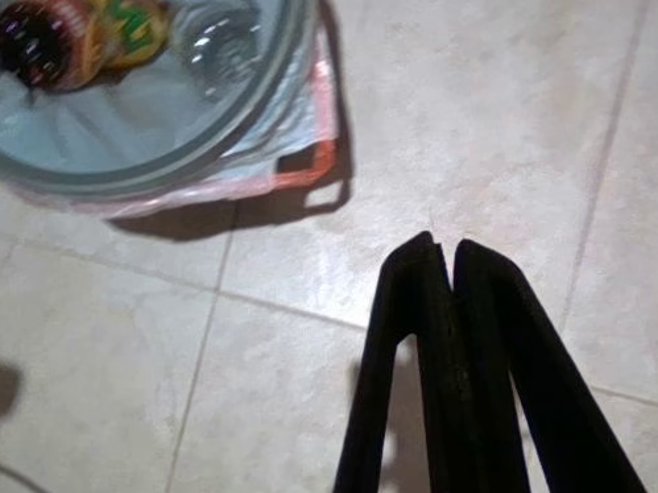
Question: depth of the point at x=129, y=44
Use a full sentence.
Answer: The camera depth at the point at x=129, y=44 is 647 mm.

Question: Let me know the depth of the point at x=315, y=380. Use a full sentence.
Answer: From the viewpoint of this photo, the point at x=315, y=380 is 755 mm away.

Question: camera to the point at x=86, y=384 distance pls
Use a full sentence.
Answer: As far as I can tell, the point at x=86, y=384 is 775 mm from the camera.

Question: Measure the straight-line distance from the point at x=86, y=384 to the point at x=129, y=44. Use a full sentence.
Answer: distance from the point at x=86, y=384 to the point at x=129, y=44 is roughly 311 mm

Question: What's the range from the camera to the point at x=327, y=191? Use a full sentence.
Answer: The camera sees the point at x=327, y=191 at a depth of 762 mm.

